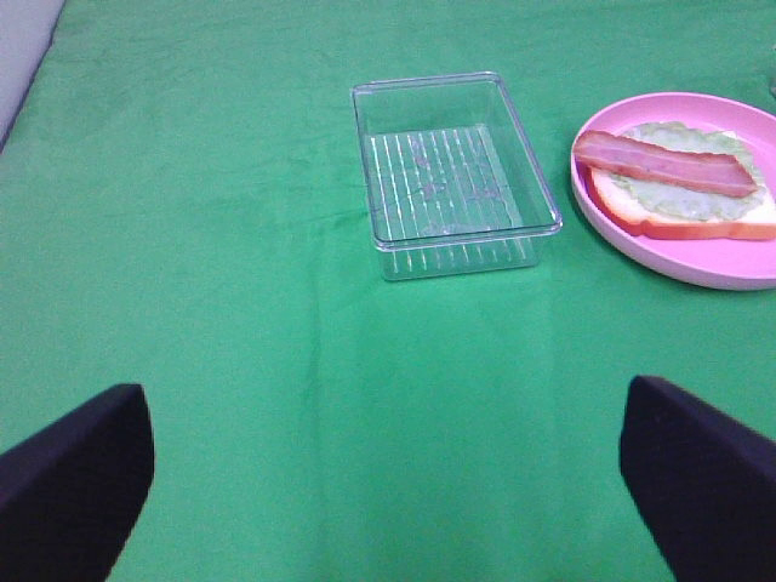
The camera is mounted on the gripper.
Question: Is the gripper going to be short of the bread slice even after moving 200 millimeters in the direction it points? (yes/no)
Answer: Yes

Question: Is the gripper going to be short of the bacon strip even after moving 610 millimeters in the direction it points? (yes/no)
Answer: No

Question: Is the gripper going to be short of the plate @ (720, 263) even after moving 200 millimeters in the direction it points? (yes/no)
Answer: Yes

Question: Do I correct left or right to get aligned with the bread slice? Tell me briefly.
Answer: Right.

